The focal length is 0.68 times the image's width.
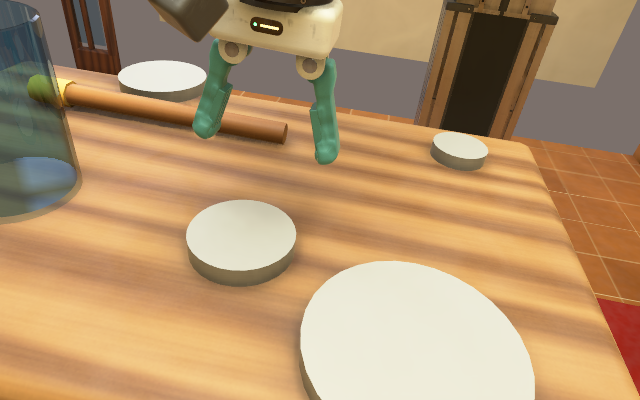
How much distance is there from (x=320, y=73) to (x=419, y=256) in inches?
6.00

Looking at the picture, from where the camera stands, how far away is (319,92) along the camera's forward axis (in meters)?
0.28

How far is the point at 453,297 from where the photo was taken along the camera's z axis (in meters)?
0.28

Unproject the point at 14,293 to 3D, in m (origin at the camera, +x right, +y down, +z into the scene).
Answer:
(-0.185, 0.057, 0.267)

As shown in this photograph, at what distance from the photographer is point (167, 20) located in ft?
0.65

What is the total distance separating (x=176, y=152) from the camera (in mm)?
414

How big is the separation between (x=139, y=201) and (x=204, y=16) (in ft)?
0.66

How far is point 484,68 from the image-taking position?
952mm

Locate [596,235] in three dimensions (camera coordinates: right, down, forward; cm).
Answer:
(114.8, 14.7, 183.2)

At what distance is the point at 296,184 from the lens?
1.283 ft

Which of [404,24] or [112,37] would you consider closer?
[112,37]

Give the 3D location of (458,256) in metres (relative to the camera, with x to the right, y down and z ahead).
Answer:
(0.105, 0.043, 0.334)

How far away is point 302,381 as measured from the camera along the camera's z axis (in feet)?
0.78

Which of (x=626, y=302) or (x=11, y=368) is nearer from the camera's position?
(x=11, y=368)

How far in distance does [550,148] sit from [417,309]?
2523 millimetres

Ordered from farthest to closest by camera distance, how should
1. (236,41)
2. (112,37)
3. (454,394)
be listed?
(112,37)
(236,41)
(454,394)

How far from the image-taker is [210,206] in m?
0.33

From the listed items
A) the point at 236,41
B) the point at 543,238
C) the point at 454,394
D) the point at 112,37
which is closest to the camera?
the point at 454,394

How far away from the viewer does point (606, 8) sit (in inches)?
120.49

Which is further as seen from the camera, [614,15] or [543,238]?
[614,15]

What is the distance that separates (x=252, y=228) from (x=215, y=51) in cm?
12.1

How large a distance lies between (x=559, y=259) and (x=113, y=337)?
0.32 metres

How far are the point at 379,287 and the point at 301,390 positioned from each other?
3.15 inches
